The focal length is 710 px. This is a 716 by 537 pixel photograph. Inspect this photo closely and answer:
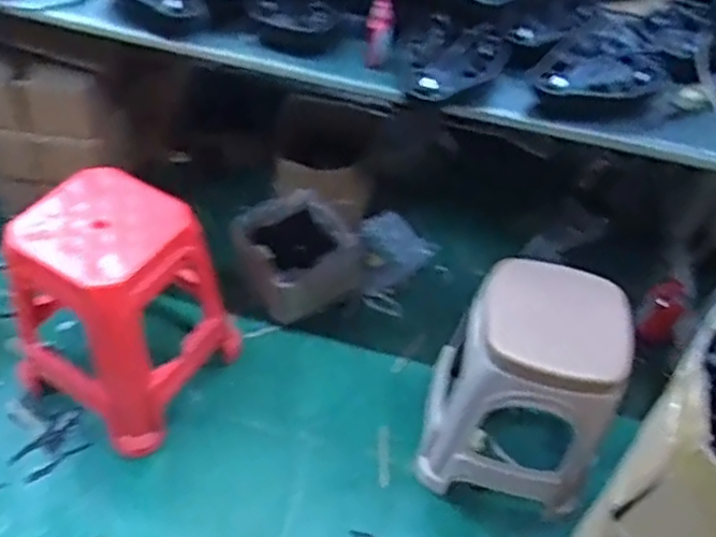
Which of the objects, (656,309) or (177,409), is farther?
(656,309)

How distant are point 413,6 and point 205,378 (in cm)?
99.9

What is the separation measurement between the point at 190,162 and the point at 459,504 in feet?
4.846

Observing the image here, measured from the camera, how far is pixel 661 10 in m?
1.506

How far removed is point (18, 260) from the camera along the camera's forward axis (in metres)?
1.370

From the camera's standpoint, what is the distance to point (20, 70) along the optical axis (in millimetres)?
1779

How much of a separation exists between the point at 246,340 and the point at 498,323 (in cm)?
73.9

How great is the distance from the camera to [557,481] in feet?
4.892

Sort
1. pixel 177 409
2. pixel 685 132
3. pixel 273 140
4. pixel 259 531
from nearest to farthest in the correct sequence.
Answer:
pixel 685 132
pixel 259 531
pixel 177 409
pixel 273 140

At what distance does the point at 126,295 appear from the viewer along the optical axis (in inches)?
55.48

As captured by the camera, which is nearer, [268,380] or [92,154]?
[268,380]

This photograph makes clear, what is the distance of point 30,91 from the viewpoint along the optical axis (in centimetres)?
181.0

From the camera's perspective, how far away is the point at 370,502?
65.63 inches

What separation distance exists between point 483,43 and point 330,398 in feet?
2.998

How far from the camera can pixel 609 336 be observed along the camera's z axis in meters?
1.421

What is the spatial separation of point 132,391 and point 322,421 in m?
0.460

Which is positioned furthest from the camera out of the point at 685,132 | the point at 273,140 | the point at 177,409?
the point at 273,140

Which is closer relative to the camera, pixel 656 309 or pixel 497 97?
pixel 497 97

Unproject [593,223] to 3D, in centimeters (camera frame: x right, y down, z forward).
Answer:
(79.1, -15.0, 239.9)

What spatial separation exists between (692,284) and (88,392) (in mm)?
1730

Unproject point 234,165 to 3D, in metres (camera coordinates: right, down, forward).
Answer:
(-0.429, -0.356, 2.451)

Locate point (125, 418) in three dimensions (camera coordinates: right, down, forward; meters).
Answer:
(-0.533, 0.343, 1.609)

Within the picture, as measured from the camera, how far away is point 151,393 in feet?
5.200
